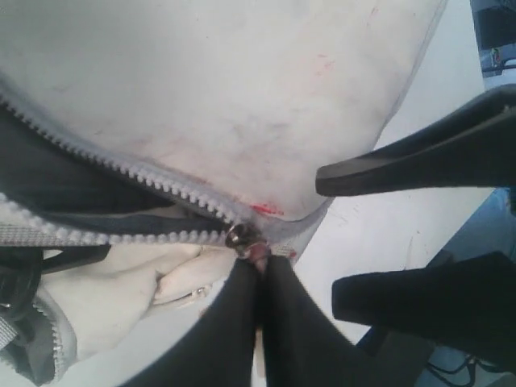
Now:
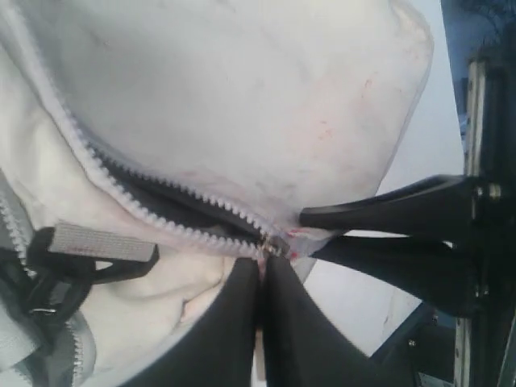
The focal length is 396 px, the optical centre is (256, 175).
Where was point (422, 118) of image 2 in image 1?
[439, 51]
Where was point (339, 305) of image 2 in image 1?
[354, 260]
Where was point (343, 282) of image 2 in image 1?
[357, 236]
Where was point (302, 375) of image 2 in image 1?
on the gripper
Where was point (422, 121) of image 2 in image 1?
[438, 55]
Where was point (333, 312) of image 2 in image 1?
[347, 267]
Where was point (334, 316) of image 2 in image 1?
[348, 271]
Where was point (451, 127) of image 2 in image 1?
[470, 60]
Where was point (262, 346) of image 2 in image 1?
on the gripper
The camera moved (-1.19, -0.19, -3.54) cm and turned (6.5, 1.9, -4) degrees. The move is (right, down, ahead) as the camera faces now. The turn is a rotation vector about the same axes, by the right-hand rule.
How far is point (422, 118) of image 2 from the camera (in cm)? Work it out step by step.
Same point in image 1: (439, 51)
Lens distortion: small
With the camera's turn undone = (439, 51) rotated by (-6.5, -1.9, 4) degrees = (425, 112)
Shift in y = 112 - 118 = -6 px, too small to triangulate
Depth by eye ≈ 61.3 cm
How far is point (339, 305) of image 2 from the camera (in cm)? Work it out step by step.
Same point in image 1: (354, 260)
Lens distortion: small
With the camera's turn undone = (354, 260) rotated by (-6.5, -1.9, 4) degrees = (335, 314)
Shift in y = 314 - 305 = 9 px, too small to triangulate
Depth by eye ≈ 46.1 cm
